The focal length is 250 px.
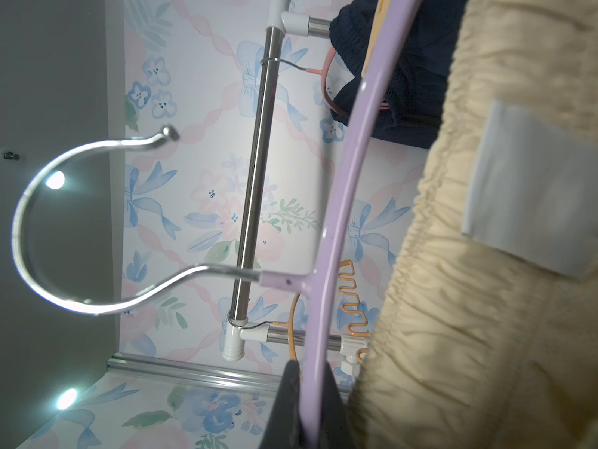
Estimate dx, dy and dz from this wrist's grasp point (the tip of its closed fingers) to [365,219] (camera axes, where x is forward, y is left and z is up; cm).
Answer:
(49.2, -15.3, 6.2)

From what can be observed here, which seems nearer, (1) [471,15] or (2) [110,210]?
(1) [471,15]

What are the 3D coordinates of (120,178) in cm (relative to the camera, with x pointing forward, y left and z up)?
(62.6, 42.0, 10.2)

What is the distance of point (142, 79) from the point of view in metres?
0.59

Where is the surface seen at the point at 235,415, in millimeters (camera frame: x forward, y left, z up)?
(573, 143, -406)

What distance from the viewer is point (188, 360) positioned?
674mm

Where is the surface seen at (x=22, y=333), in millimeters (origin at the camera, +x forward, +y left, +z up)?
(466, 480, -178)

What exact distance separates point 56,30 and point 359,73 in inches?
22.58

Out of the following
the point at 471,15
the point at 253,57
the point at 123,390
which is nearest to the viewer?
the point at 471,15

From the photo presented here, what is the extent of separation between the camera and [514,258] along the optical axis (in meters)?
0.06

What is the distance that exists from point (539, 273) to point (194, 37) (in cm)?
69.6

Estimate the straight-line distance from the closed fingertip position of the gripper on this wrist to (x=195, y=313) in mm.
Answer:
643

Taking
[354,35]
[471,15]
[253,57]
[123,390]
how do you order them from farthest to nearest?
1. [123,390]
2. [253,57]
3. [354,35]
4. [471,15]

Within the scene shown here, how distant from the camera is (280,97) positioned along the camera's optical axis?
1.848ft

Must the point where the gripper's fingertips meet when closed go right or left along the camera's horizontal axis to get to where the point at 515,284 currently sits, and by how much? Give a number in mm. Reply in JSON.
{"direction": "right", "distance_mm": 50}

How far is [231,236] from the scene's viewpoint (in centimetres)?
62.3

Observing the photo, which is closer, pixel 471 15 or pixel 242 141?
pixel 471 15

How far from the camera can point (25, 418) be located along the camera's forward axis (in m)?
0.47

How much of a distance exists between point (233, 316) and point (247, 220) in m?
0.12

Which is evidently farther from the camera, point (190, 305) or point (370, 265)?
point (190, 305)

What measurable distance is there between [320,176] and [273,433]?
0.54 meters

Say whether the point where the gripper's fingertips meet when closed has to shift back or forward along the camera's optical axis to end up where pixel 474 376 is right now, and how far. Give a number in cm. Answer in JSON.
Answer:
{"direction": "back", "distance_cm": 2.9}

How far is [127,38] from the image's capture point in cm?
57.8

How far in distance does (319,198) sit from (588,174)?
1.754 feet

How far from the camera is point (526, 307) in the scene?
0.06m

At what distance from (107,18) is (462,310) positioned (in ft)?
2.65

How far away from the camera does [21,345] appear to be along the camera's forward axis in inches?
18.32
